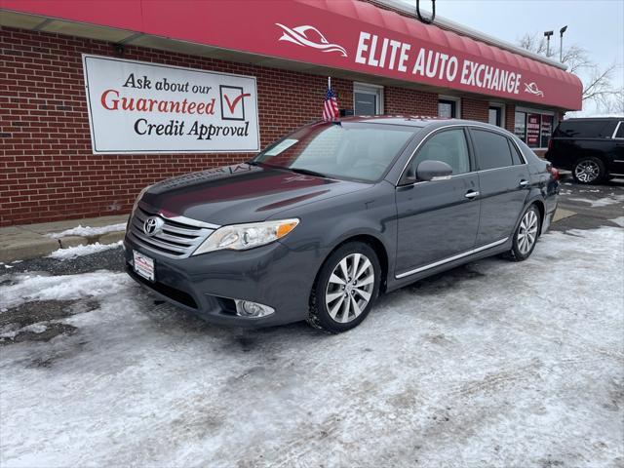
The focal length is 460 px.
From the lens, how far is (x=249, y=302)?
2848mm

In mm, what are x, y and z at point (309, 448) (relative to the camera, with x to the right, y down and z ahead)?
(-11, 1000, 2148)

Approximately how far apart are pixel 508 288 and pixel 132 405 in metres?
3.51

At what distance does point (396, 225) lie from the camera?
356 cm

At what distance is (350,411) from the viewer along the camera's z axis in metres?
2.43

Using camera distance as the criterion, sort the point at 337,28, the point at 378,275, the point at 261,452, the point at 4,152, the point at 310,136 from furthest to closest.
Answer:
the point at 337,28 > the point at 4,152 > the point at 310,136 > the point at 378,275 > the point at 261,452

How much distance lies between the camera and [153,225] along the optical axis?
318cm

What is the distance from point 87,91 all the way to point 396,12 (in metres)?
7.46

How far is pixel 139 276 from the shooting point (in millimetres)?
3330

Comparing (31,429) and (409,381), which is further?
(409,381)

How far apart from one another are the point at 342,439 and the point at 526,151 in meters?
4.42

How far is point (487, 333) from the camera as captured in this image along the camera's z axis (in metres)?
3.42

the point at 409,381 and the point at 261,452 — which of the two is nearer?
the point at 261,452

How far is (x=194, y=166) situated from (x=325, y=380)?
18.3 ft

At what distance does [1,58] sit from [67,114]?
921 mm

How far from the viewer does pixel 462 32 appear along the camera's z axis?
12977 millimetres

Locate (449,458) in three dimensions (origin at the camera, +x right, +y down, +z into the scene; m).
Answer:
(0.63, 1.03, 2.11)

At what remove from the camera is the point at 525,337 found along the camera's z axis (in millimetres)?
3379

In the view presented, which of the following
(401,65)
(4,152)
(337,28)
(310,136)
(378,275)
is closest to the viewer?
(378,275)

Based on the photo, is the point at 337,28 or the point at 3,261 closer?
the point at 3,261

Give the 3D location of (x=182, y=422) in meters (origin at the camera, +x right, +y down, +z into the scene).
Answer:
(-0.65, 0.94, 2.30)

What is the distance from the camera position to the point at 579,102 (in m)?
18.0

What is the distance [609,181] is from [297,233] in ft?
50.7
